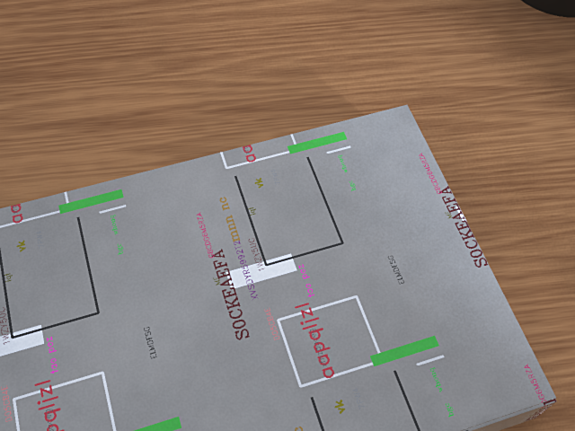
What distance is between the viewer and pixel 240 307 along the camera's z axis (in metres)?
0.259

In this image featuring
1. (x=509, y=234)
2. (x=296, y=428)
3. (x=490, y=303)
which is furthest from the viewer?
(x=509, y=234)

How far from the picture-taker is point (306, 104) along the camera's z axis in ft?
1.096

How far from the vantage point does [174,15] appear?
1.181ft

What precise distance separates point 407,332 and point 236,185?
0.284ft

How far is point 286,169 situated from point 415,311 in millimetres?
76

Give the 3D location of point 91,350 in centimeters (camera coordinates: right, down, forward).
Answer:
(-6.8, 4.7, 25.0)

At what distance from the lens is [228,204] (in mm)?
280

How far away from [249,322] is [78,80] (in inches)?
6.12

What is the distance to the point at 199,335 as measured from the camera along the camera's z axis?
0.253 meters

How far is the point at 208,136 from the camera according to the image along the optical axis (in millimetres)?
324

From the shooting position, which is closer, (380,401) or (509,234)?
(380,401)

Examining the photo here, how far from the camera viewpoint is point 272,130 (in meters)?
0.327

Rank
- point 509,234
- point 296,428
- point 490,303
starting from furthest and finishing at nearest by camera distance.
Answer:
point 509,234, point 490,303, point 296,428

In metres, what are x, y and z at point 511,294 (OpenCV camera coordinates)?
(0.090, 0.032, 0.289)

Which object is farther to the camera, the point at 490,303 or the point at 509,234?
the point at 509,234

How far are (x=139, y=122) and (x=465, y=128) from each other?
0.148m

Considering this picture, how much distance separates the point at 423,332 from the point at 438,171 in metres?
0.069

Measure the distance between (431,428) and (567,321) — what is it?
82 millimetres

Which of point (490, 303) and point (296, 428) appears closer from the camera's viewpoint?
point (296, 428)

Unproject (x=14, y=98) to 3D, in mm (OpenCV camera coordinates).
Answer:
(-125, -54, 333)

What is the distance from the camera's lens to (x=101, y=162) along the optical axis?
316 millimetres

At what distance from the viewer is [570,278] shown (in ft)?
0.962
